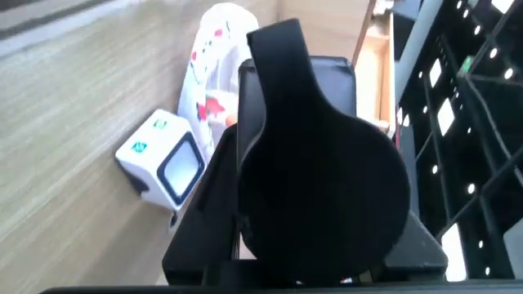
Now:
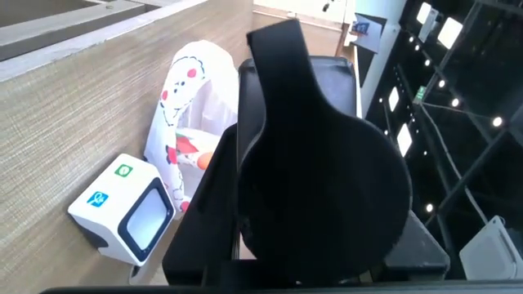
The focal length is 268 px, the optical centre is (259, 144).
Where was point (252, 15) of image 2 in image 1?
out of view
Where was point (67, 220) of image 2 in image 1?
[115, 164]
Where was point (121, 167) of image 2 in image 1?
[157, 120]
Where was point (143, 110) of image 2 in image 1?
[175, 71]
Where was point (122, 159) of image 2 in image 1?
[158, 114]
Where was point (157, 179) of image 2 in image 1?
[189, 132]
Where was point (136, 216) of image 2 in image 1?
[172, 163]
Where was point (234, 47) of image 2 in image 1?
[261, 12]
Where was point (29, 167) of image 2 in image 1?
[84, 112]
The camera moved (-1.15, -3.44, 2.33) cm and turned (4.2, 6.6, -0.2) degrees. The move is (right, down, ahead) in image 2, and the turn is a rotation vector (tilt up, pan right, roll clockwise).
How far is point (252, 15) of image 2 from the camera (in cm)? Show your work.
Same point in image 1: out of view, so can't triangulate
Depth by eye ≈ 73.3 cm
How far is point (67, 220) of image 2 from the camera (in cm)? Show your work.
Same point in image 1: (115, 164)
Lens distortion: small
Corrected for the turn = (115, 164) rotated by (-4.2, -6.6, 0.2) degrees = (71, 186)
Shift in y = 186 − 220 = -34 px
Pixels from centre = 186 − 144 = 42 px
Depth = (focal length × move down − pixels from centre × move ahead) ÷ shift = (268 × (-3.44) − 42 × 2.33) ÷ (-34) = (-921.92 − 97.86) ÷ (-34) = -1019.78 ÷ (-34) = 30.0 cm
